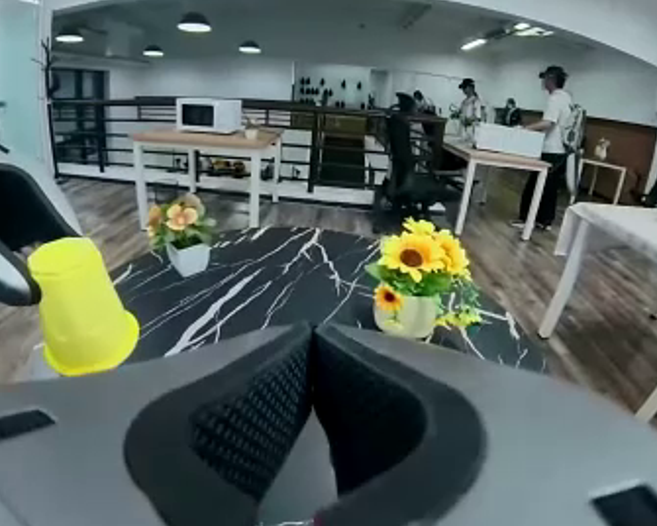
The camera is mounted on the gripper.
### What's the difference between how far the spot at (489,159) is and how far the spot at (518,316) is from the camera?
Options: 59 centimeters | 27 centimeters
59 centimeters

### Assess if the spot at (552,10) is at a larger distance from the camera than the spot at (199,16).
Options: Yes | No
No

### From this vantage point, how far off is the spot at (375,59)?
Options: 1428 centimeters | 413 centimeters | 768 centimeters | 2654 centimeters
413 centimeters

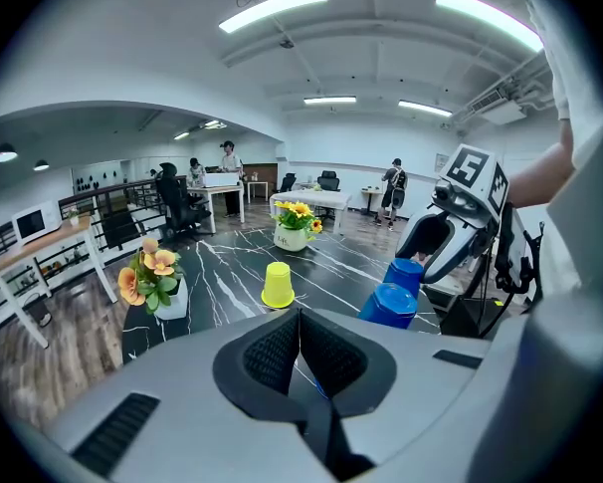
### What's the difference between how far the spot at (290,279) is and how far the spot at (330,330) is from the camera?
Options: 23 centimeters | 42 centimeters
23 centimeters

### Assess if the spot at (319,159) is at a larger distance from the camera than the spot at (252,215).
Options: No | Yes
Yes

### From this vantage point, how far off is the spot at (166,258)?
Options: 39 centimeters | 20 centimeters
20 centimeters

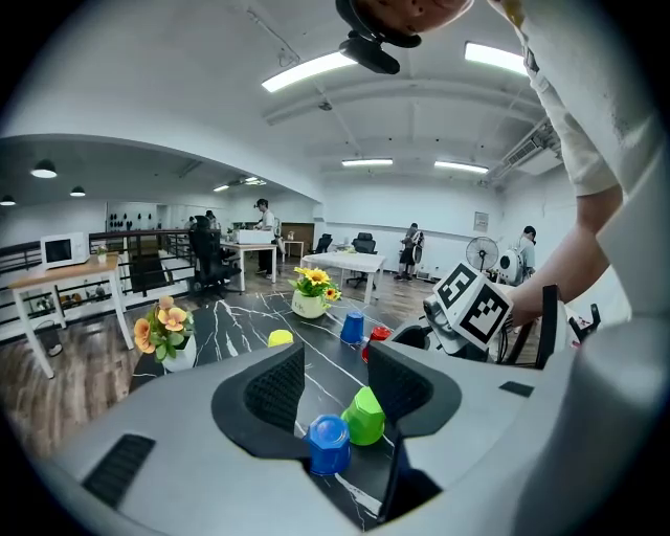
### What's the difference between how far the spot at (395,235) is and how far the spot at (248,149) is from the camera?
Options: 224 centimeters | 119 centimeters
224 centimeters

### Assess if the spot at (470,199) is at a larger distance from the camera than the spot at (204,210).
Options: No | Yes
No

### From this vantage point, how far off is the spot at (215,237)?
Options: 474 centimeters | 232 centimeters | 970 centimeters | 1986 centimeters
232 centimeters

